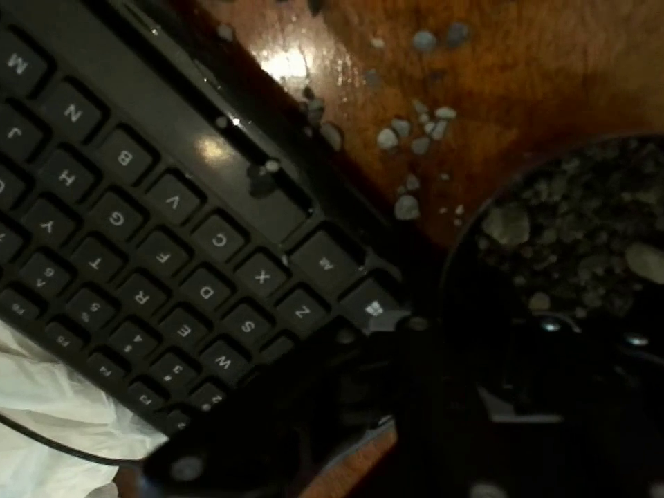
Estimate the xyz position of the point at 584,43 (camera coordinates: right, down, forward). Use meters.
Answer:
(0.073, -0.059, 0.143)

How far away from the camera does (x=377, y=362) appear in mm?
115

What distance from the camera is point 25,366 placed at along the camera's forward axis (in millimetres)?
220

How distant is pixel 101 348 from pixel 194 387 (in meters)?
0.04

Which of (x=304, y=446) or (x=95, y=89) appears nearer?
(x=304, y=446)

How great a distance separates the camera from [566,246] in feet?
0.55

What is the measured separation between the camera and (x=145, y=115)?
0.15 m

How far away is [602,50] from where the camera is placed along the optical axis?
0.14 m

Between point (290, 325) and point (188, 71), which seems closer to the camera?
point (188, 71)

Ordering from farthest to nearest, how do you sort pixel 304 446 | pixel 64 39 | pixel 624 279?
pixel 624 279, pixel 64 39, pixel 304 446

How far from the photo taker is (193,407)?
0.21 m

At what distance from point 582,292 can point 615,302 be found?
0.045 ft

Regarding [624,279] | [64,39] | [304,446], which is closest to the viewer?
[304,446]

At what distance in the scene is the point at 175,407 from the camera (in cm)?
20.8

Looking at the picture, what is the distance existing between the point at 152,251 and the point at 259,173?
0.159 ft

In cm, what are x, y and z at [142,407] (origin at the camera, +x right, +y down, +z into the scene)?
(-7.6, 6.3, 20.7)

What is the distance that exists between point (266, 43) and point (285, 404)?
110 mm

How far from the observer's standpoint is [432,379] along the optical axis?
9.8 centimetres

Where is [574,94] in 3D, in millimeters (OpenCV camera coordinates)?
(73, -47, 150)

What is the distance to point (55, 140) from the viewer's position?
0.16 meters

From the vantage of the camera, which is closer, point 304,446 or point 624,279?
point 304,446

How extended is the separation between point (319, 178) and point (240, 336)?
66 millimetres

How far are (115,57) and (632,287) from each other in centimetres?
18.2
